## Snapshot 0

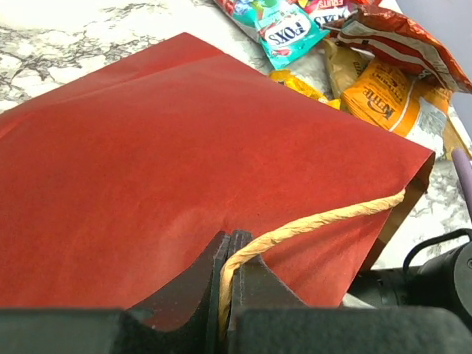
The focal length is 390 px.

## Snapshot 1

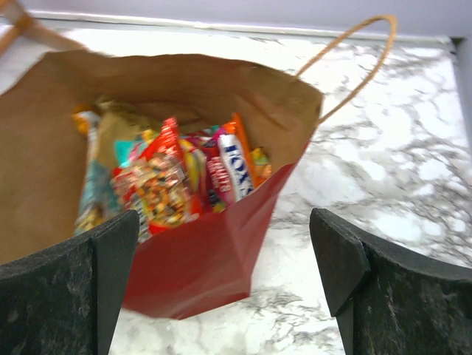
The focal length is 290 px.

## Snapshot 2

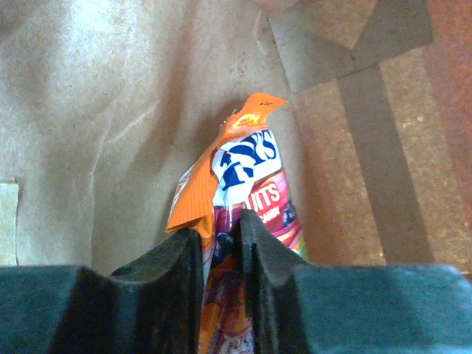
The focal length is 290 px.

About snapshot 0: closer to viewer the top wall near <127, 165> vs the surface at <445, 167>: The top wall near <127, 165>.
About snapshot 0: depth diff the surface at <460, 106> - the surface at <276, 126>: 59.9 centimeters.
